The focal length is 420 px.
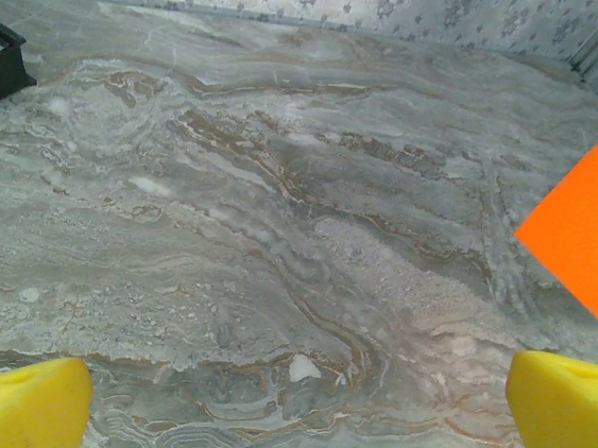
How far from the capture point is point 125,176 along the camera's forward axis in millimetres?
324

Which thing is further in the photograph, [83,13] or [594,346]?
[83,13]

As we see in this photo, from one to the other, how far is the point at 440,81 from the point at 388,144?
0.175 meters

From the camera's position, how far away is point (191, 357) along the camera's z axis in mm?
262

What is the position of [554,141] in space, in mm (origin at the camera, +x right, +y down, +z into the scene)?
(331, -107, 541)

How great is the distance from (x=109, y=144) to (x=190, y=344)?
18.0cm

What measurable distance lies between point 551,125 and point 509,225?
0.234 metres

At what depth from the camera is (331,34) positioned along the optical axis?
1.742 feet

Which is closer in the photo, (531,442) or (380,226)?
(531,442)

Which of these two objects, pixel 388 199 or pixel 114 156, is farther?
pixel 388 199

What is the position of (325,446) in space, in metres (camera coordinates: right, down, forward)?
(0.016, 0.137, 0.256)

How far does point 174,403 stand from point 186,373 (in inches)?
0.74

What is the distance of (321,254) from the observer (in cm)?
33.6

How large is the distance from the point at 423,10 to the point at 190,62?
1.150 feet

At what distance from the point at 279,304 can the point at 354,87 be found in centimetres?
29.0

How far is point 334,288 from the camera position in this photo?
321 millimetres

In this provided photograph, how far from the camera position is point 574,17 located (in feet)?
2.197

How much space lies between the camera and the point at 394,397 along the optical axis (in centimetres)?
28.6

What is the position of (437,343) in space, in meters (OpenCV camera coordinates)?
(0.105, 0.091, 0.320)

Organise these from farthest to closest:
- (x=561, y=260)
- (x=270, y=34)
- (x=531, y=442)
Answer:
(x=270, y=34) > (x=561, y=260) > (x=531, y=442)

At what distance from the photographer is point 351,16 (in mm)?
558

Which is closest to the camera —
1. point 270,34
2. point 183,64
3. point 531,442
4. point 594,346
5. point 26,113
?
point 531,442

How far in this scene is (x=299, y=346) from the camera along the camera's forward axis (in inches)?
11.29
